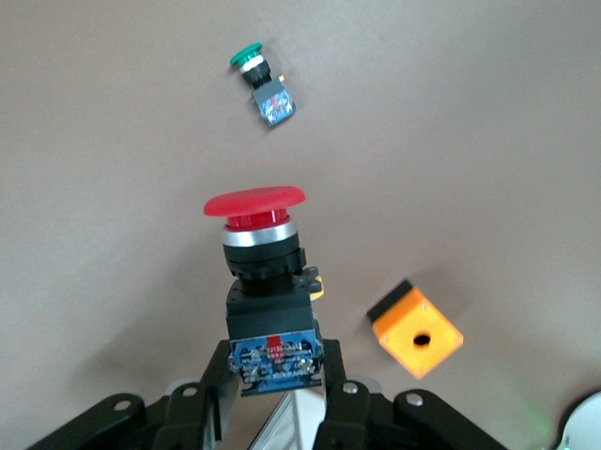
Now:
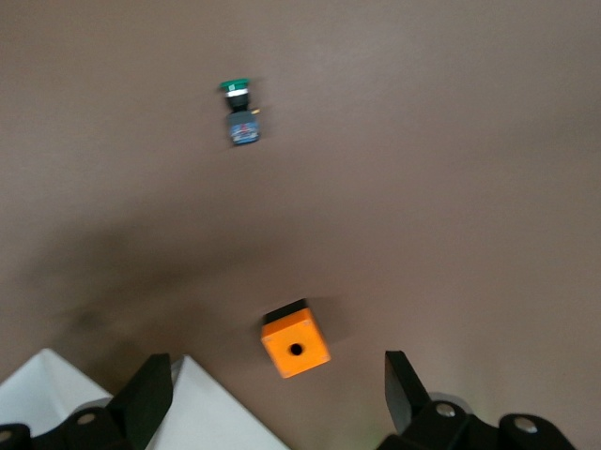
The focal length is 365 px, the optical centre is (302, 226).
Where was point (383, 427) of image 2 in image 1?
[544, 397]
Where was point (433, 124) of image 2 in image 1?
[496, 14]
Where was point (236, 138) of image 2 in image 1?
[269, 118]
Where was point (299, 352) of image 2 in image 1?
[426, 343]
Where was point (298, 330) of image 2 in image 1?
[417, 317]
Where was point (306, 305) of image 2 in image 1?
[411, 285]
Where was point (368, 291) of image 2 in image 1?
[478, 244]
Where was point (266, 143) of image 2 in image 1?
[305, 113]
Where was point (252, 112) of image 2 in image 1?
[278, 79]
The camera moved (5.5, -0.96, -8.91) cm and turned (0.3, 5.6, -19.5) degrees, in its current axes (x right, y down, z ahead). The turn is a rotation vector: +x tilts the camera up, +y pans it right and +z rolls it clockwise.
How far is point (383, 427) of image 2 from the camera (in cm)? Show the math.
Match in image 1: (544, 397)
Lens distortion: small
Corrected for the turn = (544, 397) rotated by (-0.3, -5.6, 19.5) degrees = (431, 453)
Disparity in x = 431 - 383 = 48 px
Pixels from centre = 431 - 302 = 129 px
Depth = (focal length * move right - pixels from centre * move ahead) / disparity = (365 * 5.5 - 129 * (-8.91)) / 48 = (2007.5 - (-1149.39)) / 48 = 3156.89 / 48 = 65.8 cm
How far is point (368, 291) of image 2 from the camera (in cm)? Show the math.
Match in image 1: (478, 244)
Lens distortion: small
Corrected for the turn = (478, 244) rotated by (-0.3, -5.6, 19.5) degrees = (421, 295)
Disparity in x = 421 - 368 = 53 px
Pixels from centre = 421 - 302 = 119 px
Depth = (focal length * move right - pixels from centre * move ahead) / disparity = (365 * 5.5 - 119 * (-8.91)) / 53 = (2007.5 - (-1060.29)) / 53 = 3067.79 / 53 = 57.9 cm
